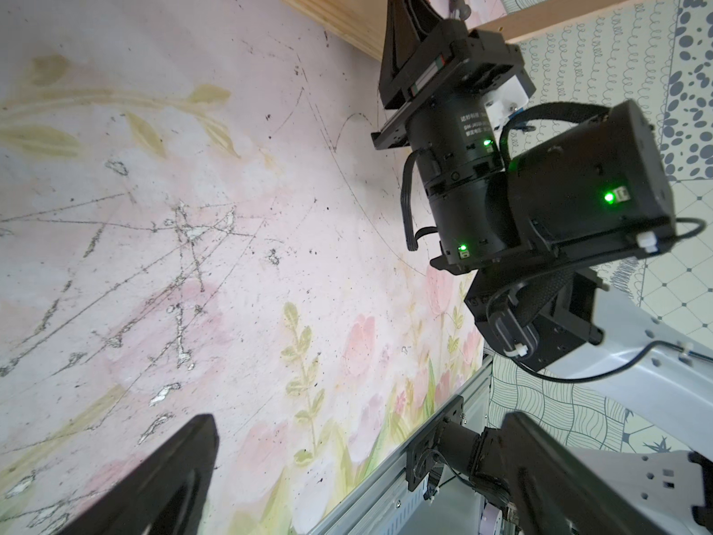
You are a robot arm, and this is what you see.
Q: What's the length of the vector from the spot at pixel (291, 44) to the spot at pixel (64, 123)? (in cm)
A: 16.0 cm
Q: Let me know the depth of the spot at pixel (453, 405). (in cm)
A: 56.2 cm
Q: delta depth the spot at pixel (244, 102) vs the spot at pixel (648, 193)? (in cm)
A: 7.5 cm
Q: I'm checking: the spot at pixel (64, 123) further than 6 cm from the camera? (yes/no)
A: yes
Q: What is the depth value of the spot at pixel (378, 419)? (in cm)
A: 38.4 cm
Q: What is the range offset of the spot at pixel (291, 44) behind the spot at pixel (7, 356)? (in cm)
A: 9.2 cm
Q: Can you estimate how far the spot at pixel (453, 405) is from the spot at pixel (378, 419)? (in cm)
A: 24.3 cm
